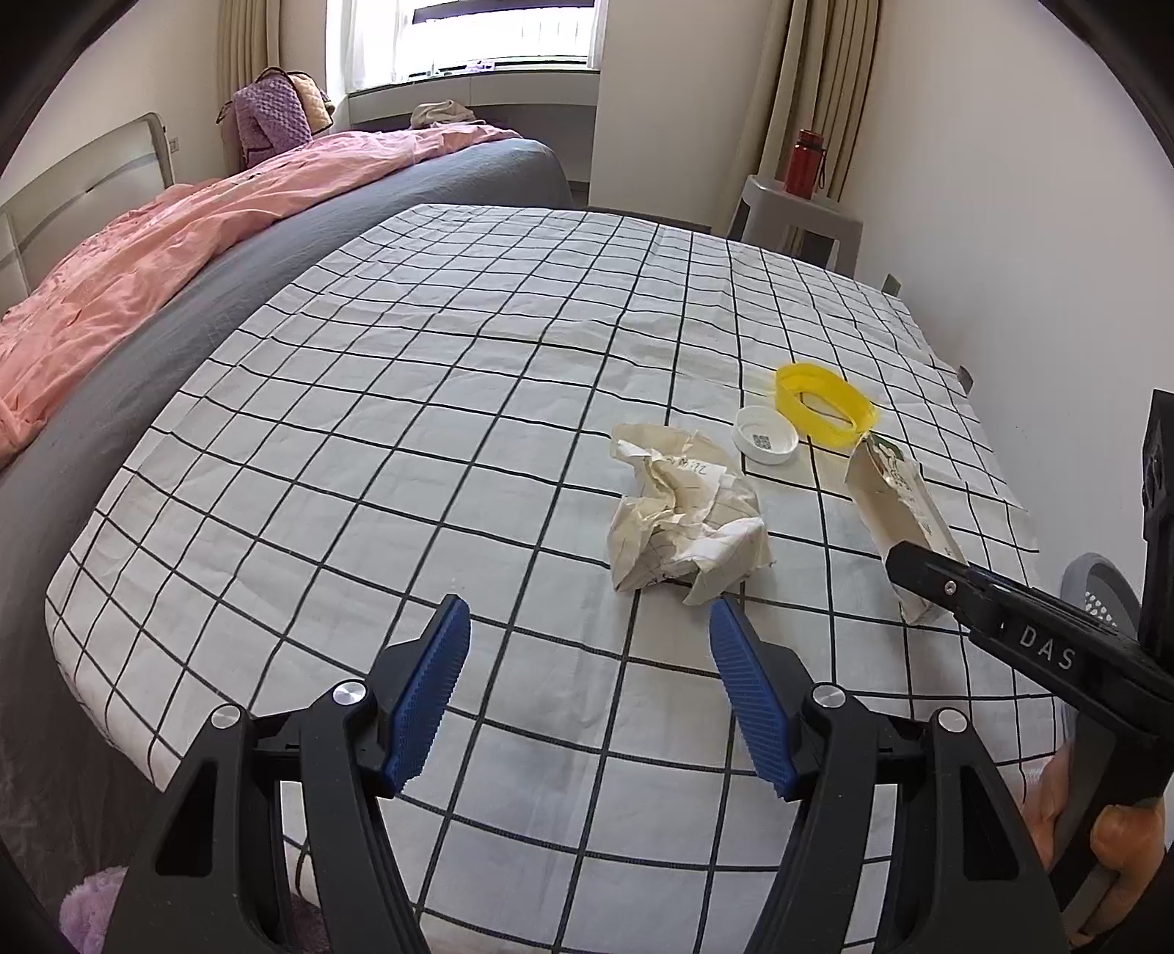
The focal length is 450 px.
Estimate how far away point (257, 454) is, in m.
0.22
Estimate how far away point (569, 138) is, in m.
1.77
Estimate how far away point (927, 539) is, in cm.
15.5
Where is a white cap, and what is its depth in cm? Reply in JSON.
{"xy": [765, 445], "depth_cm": 25.3}
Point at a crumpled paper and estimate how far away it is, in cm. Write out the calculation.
Position in the image: (683, 514)
Opposite edges: (615, 512), (761, 519)
Span in the image = sqrt((761 - 615)^2 + (519 - 512)^2) = 146 px
True span ≈ 5.6 cm
Depth = focal length * true span / span in the image = 450 * 5.6 / 146 = 17.3 cm
